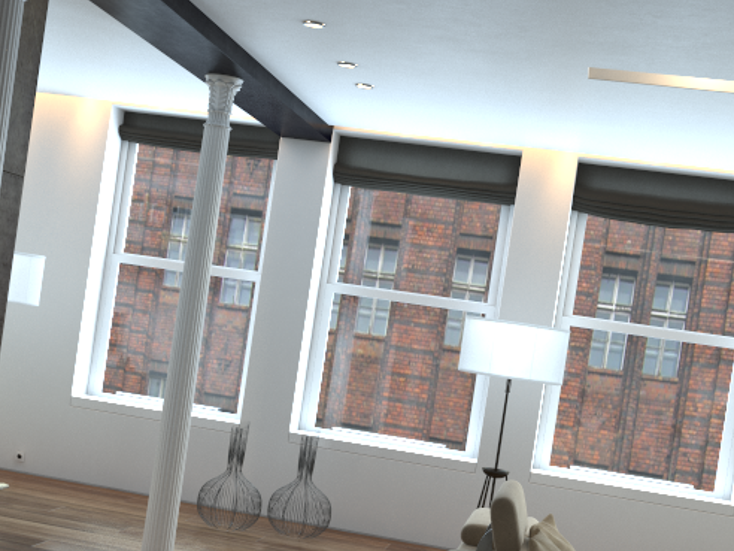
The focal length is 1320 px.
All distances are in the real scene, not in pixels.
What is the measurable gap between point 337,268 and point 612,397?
232 cm

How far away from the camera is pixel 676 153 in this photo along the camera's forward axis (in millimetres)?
9015

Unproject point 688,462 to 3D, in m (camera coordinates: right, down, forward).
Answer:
(2.37, 1.38, 9.88)

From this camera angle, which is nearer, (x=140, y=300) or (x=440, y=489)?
(x=440, y=489)

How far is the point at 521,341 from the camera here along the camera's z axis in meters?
8.57

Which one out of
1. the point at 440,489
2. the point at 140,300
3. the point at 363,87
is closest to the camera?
the point at 363,87

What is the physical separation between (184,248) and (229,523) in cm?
237

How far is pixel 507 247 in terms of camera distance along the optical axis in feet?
33.4

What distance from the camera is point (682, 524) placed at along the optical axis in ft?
31.3

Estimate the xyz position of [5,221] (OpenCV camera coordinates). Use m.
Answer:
(-1.57, -0.23, 5.69)

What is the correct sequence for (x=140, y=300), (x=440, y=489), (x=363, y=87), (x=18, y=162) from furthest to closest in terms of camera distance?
1. (x=140, y=300)
2. (x=440, y=489)
3. (x=363, y=87)
4. (x=18, y=162)

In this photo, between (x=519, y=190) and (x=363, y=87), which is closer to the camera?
(x=363, y=87)

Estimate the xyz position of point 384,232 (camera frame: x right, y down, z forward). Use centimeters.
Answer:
(13, -33, 1038)

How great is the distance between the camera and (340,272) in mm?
10420

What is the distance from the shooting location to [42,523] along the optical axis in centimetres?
838

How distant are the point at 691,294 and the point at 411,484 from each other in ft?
8.24

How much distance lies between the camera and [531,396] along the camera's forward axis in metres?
9.76

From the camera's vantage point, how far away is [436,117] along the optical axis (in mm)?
8880

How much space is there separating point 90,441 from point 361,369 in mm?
2216

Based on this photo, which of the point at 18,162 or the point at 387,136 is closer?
the point at 18,162

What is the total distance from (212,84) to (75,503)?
3.35 metres

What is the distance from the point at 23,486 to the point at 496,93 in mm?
4673

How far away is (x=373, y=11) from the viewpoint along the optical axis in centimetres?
613
